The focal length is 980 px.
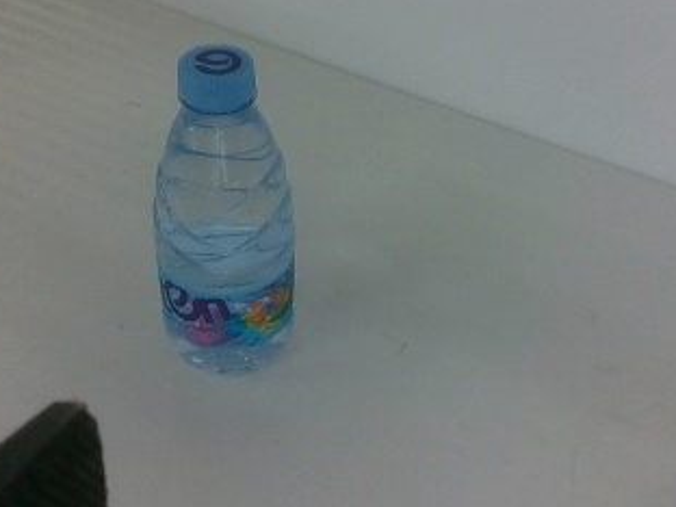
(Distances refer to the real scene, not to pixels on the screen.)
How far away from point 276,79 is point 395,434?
31.3 cm

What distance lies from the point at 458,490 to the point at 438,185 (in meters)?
0.219

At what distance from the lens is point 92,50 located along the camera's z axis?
71.1 centimetres

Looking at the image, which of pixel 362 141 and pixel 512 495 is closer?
pixel 512 495

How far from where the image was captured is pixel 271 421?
1.557 ft

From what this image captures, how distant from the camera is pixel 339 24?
2.228ft

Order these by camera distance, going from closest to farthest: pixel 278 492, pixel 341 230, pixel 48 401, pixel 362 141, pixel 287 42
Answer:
pixel 278 492 < pixel 48 401 < pixel 341 230 < pixel 362 141 < pixel 287 42

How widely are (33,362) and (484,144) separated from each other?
0.312 meters

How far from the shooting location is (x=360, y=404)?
483mm

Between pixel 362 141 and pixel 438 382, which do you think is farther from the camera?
pixel 362 141

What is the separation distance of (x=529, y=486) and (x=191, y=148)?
0.214 meters

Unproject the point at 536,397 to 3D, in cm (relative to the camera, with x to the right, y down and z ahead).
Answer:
(9.8, 7.1, 48.7)

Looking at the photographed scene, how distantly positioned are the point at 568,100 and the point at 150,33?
316 millimetres

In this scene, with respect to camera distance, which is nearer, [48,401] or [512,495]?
[512,495]

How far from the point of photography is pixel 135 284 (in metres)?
0.538

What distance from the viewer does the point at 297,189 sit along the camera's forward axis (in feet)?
1.975

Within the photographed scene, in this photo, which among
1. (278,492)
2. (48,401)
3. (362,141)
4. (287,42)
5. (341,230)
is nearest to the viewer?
(278,492)

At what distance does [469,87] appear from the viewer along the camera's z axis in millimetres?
653

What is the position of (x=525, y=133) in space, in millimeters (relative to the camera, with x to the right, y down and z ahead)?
(125, -80, 649)

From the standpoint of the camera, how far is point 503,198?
598 millimetres

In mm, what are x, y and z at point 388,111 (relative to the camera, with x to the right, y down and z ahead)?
(35, -97, 666)

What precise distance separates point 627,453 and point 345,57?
0.354 m

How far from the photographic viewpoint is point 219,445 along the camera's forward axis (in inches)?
18.25
